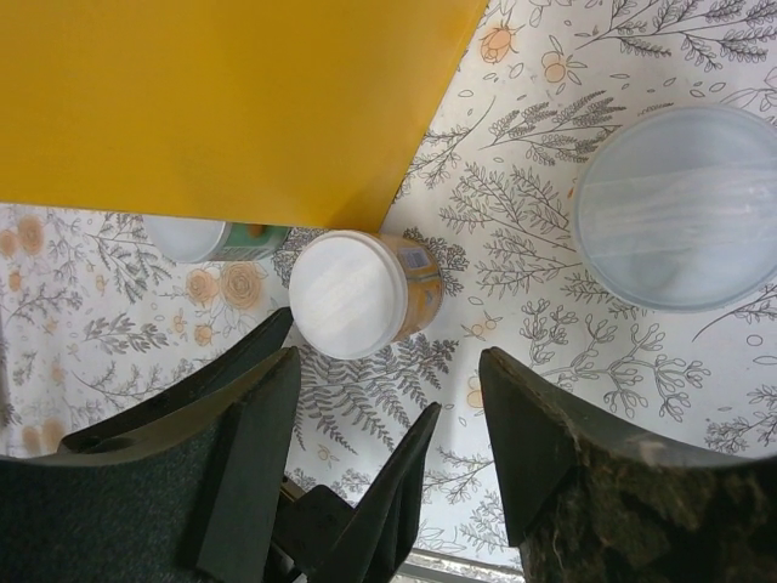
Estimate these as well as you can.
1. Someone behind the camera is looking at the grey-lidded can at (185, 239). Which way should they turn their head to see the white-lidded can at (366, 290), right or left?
right
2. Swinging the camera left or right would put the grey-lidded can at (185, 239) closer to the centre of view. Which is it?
left
